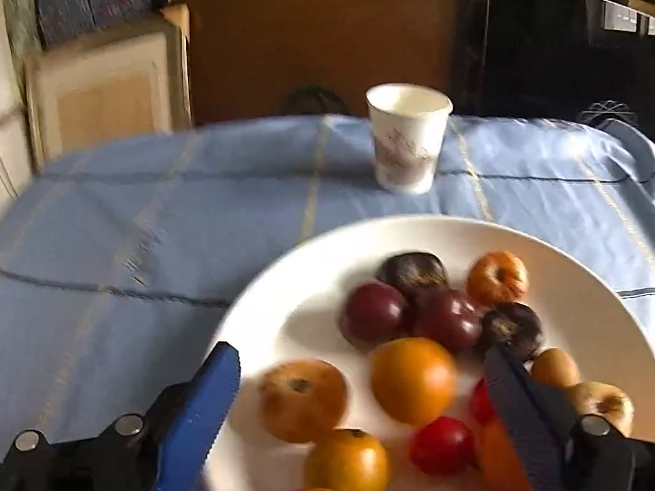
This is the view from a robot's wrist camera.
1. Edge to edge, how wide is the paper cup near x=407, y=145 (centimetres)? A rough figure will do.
Probably around 6 cm.
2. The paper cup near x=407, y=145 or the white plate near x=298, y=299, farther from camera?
It would be the paper cup.
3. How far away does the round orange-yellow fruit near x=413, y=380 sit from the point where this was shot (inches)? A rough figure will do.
Close to 6 in.
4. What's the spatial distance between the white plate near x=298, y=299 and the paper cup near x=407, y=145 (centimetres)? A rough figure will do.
That's roughly 16 cm.
